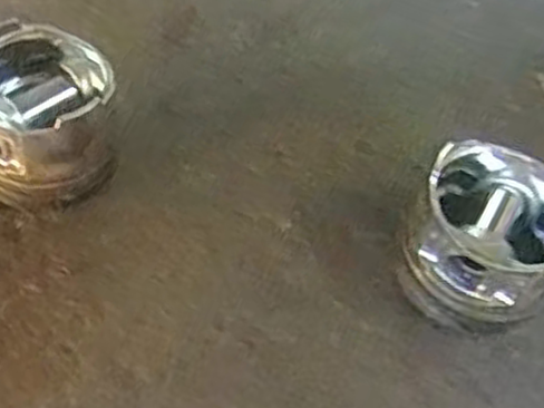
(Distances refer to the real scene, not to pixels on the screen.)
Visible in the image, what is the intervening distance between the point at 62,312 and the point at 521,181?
291mm

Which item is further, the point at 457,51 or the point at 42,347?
the point at 457,51

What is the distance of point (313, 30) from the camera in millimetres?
702

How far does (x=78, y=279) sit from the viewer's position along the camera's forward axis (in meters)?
0.529

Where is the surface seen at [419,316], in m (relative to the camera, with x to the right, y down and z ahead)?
(0.092, 0.070, 0.558)

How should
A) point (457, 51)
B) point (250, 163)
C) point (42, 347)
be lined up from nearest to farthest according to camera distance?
point (42, 347) → point (250, 163) → point (457, 51)

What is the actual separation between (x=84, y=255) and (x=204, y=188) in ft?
0.323

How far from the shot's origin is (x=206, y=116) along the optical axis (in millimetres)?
641

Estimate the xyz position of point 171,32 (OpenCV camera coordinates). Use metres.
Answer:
(-0.081, -0.137, 0.678)

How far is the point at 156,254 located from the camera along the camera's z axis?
1.804 ft

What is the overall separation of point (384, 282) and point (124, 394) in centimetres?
18.3

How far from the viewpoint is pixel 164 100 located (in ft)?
2.104

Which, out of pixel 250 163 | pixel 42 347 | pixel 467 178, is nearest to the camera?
pixel 42 347

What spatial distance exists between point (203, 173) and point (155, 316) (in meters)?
0.120

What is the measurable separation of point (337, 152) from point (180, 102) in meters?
0.124

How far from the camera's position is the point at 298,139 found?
2.084 feet

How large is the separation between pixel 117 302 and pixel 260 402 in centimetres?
10.5

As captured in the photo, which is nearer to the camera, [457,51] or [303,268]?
[303,268]

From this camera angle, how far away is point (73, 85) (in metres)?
0.538

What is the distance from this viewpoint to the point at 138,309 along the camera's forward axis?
0.523m

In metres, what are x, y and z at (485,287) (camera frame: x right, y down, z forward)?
(0.125, 0.048, 0.524)

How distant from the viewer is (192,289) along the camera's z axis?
0.540 m
